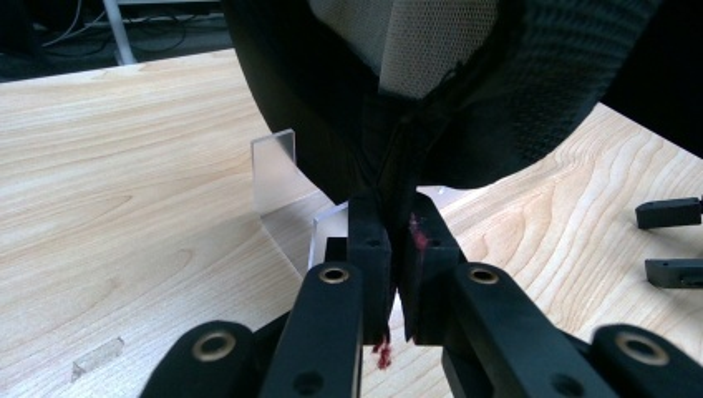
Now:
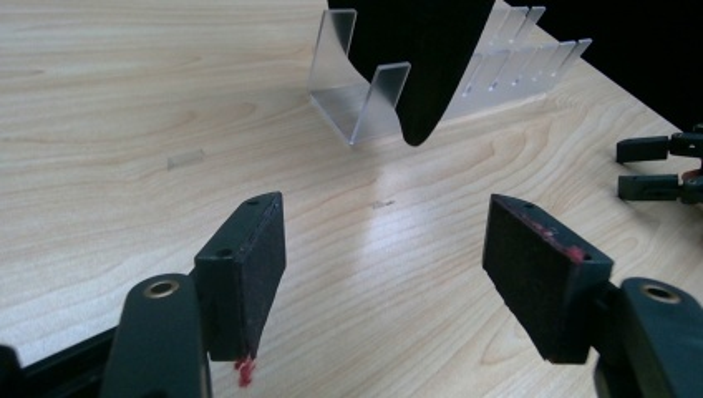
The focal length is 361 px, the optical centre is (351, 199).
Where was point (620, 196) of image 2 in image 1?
[652, 282]
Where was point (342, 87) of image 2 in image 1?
[299, 199]
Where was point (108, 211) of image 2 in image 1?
out of view
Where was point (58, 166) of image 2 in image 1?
out of view
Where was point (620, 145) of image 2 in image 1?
[640, 210]
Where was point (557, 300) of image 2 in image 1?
on the gripper
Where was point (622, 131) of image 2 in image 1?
[639, 181]
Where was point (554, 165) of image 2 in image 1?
[563, 251]
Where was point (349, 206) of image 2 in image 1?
hidden
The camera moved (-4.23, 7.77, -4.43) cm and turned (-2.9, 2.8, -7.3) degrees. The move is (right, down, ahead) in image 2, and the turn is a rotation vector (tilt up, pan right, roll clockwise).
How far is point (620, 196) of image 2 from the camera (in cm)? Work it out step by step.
Same point in image 1: (652, 282)
Lens distortion: small
With the camera's turn undone = (652, 282) rotated by (2.9, -2.8, 7.3) degrees = (609, 295)
Parallax in y = 295 - 196 = 99 px
Pixels from centre = 295 - 199 = 96 px
Depth = (focal length * move down - pixels from centre * move ahead) / parallax = (361 * 7.77 - 96 * (-4.43)) / 99 = (2804.97 - (-425.28)) / 99 = 3230.25 / 99 = 32.6 cm
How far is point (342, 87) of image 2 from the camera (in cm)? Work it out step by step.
Same point in image 1: (299, 199)
Lens distortion: small
With the camera's turn undone = (299, 199) rotated by (2.9, -2.8, 7.3) degrees = (282, 173)
Parallax in y = 173 - 87 = 86 px
Pixels from centre = 173 - 199 = -26 px
Depth = (focal length * move down - pixels from centre * move ahead) / parallax = (361 * 7.77 - (-26) * (-4.43)) / 86 = (2804.97 - 115.18) / 86 = 2689.79 / 86 = 31.3 cm
